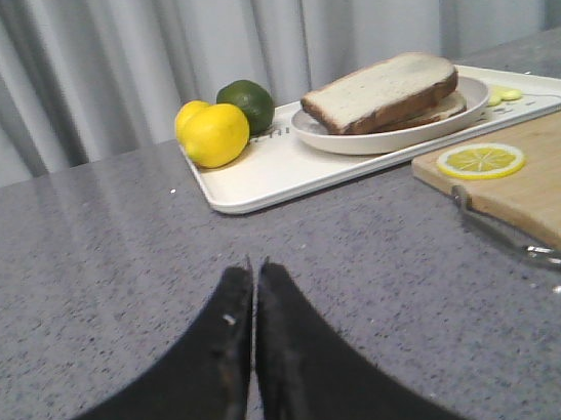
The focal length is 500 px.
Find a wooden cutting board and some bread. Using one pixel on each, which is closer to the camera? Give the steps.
Wooden cutting board: pixel (535, 199), depth ≈ 30.6 cm
Bread: pixel (384, 93), depth ≈ 47.8 cm
Compare the depths: 30.6 < 47.8
Closer: wooden cutting board
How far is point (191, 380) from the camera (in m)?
0.072
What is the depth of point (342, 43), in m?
0.772
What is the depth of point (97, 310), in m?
0.336
